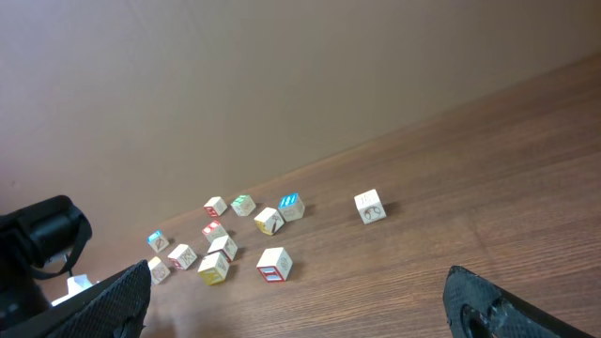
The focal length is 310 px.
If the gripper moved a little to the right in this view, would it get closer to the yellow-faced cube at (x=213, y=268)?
no

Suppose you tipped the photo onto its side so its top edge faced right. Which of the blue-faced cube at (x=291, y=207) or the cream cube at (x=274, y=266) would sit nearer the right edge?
the blue-faced cube

